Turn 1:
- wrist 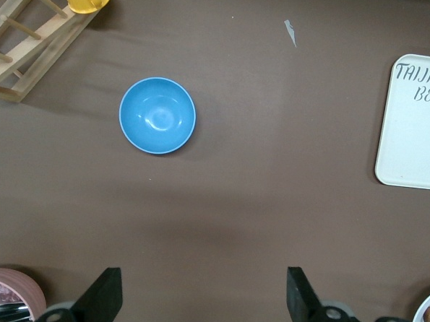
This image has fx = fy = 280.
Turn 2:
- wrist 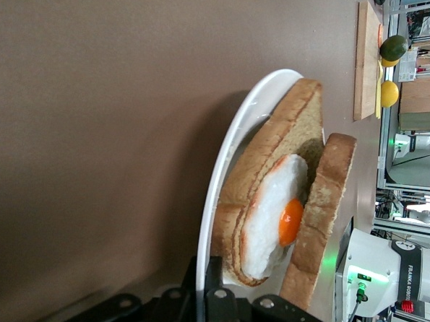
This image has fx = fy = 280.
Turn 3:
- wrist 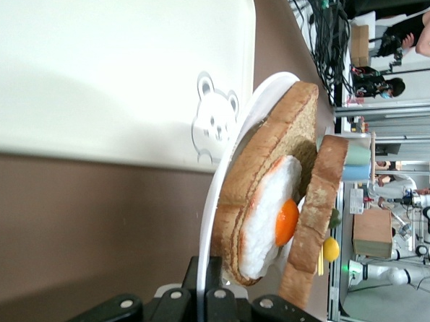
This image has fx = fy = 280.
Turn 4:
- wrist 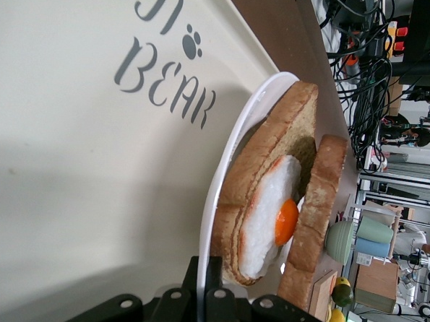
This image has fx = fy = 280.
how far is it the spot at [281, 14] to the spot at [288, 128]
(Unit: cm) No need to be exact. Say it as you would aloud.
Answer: Sixteen centimetres.
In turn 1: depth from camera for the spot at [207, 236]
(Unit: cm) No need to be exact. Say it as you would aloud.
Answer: Fifty-eight centimetres.
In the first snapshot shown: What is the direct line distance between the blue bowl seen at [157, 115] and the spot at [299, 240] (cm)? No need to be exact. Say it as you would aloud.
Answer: Thirty-nine centimetres.
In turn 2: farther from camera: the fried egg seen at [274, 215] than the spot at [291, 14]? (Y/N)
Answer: N.
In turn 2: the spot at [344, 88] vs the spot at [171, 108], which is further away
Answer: The spot at [344, 88].
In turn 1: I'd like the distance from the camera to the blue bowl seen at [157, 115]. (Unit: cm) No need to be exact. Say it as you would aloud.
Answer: Fifty-four centimetres.
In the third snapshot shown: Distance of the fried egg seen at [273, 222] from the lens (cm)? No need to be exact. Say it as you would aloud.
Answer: Eighteen centimetres.
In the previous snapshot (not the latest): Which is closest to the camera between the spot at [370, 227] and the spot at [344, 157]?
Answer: The spot at [344, 157].
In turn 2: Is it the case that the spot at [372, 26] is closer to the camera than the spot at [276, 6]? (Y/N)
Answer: N.
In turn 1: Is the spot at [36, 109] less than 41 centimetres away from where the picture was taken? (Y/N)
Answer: N.
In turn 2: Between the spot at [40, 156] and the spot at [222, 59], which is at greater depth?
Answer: The spot at [222, 59].
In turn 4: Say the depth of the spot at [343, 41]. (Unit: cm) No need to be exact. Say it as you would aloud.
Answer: Fifty-two centimetres.
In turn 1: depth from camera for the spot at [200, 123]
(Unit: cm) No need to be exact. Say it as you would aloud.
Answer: Fifty-five centimetres.
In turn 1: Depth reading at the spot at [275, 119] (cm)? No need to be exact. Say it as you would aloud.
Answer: Fifty-six centimetres.
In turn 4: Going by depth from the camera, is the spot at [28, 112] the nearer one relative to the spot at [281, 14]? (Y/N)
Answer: Y.
